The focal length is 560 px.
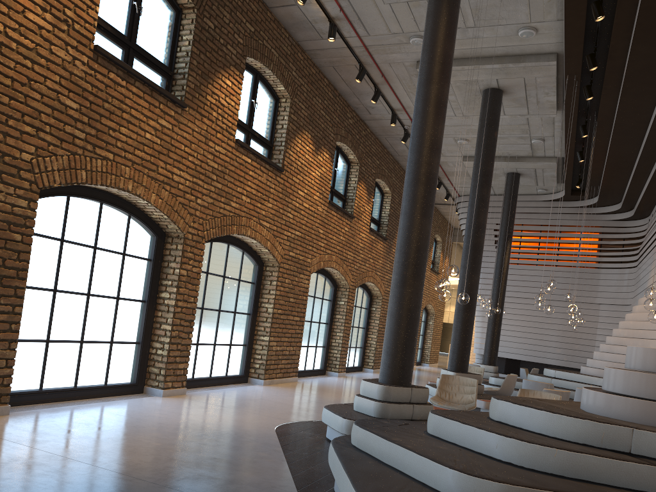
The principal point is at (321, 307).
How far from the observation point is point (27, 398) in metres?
6.07

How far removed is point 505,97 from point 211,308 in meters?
6.86

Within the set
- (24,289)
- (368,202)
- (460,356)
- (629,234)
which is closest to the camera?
(24,289)

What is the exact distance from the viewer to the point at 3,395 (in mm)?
5457

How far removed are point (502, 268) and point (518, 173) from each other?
2.62m

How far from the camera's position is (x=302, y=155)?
10738mm

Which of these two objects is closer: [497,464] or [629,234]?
[497,464]

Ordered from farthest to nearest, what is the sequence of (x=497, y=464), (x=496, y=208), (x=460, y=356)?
(x=496, y=208)
(x=460, y=356)
(x=497, y=464)

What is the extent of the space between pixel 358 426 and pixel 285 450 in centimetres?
145

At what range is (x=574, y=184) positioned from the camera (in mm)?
16047

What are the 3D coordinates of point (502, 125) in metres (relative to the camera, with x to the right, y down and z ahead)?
(4.03, -4.04, 12.58)

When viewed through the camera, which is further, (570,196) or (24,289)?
(570,196)

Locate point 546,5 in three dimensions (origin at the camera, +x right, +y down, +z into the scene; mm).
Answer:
(3179, -4256, 7969)

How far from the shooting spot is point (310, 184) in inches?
439

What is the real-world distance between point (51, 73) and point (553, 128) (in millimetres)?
10419

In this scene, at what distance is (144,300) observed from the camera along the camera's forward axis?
301 inches

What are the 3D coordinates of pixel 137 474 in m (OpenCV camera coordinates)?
(-1.37, 1.25, 4.20)

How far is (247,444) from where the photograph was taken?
5.61 meters

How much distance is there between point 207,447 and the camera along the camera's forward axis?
5276 millimetres

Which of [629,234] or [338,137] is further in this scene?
[629,234]

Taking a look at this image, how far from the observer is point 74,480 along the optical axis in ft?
12.7

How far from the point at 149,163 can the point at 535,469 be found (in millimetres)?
5594

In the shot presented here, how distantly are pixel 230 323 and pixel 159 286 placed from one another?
2.11 meters
